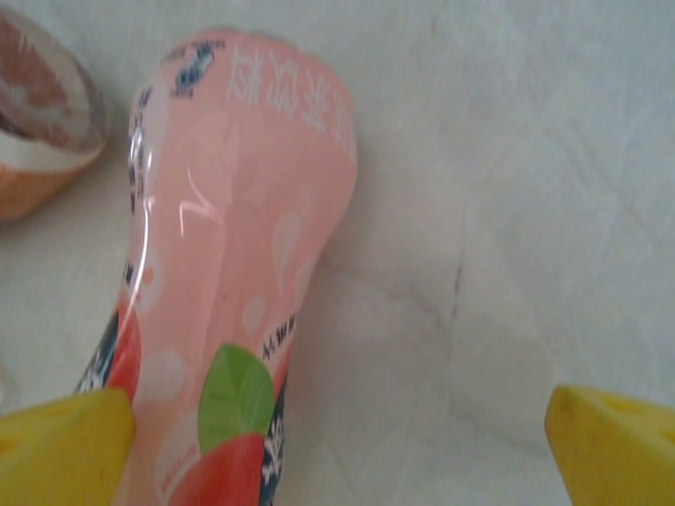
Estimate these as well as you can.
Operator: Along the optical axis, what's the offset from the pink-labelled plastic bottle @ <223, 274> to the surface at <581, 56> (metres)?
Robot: 0.041 metres
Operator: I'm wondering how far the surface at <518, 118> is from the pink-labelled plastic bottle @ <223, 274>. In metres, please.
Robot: 0.111 metres
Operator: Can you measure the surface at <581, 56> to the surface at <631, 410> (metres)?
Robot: 0.116 metres
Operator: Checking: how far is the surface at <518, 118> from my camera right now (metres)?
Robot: 0.139 metres
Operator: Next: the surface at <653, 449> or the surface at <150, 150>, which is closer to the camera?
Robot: the surface at <653, 449>
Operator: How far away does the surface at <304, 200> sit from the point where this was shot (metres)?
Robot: 0.105 metres
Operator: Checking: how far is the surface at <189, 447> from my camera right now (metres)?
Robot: 0.095 metres
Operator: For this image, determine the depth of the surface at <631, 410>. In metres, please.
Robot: 0.077 metres
